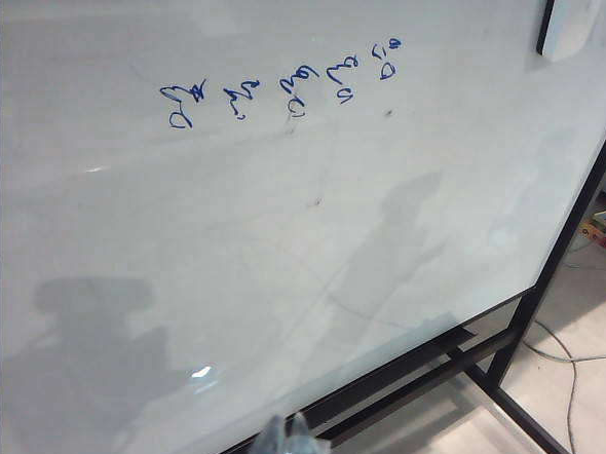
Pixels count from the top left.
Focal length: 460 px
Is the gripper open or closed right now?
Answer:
It looks nearly closed.
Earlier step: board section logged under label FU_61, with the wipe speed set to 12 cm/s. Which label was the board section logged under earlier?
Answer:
The board section was logged under label FU_61.
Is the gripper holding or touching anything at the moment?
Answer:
No, it doesn't appear to be holding or touching anything.
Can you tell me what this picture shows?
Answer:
It shows a tilted view of a whiteboard on a black-framed stand, with a short row of blue handwritten marks near the top and faint shadows and reflections on its surface.
Tell me the gap between the fingertips and the writing @ (x=289, y=86). (in millimetres) Number only.
Answer:
359
